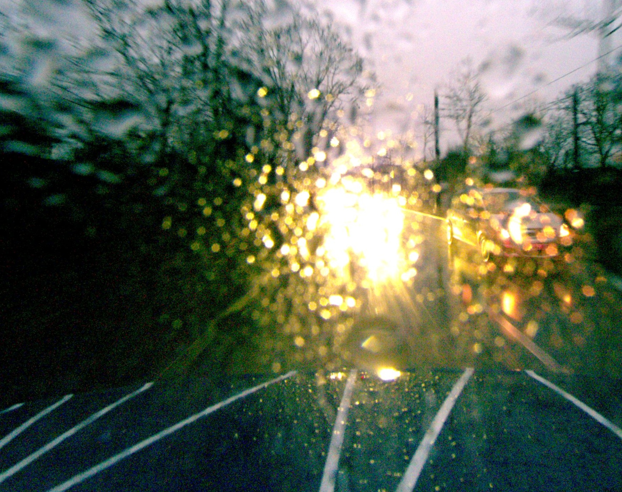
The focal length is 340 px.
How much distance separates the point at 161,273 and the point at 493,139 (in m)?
38.6

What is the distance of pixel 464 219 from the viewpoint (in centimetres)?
820

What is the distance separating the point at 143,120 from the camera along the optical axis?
34.6 feet

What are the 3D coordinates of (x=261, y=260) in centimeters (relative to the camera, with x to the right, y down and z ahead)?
(-108, 31, 792)

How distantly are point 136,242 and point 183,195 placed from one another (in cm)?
516

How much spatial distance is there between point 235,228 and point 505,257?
24.6 feet

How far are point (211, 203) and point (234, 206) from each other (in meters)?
0.85

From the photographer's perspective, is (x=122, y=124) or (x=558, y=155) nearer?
(x=122, y=124)

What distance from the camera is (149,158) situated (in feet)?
37.2

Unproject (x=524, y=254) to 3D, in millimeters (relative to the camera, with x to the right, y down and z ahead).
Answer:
(4547, 198, 6892)

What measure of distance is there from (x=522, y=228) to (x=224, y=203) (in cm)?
990

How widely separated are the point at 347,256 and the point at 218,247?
8.85 meters

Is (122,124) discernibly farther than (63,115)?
Yes

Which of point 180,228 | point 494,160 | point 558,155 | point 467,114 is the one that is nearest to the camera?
point 180,228

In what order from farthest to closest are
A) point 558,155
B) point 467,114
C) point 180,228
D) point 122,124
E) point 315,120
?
1. point 558,155
2. point 315,120
3. point 467,114
4. point 122,124
5. point 180,228

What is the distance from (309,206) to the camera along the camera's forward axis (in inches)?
1164

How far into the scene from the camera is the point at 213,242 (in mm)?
8700

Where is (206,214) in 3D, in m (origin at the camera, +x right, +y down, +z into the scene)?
(-3.11, -0.99, 10.79)

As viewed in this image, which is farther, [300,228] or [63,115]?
[300,228]

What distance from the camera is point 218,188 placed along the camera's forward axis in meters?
14.6

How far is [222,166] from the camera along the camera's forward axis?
1603 cm

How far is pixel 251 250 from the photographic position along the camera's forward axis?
9001 millimetres

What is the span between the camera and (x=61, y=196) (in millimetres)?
6707
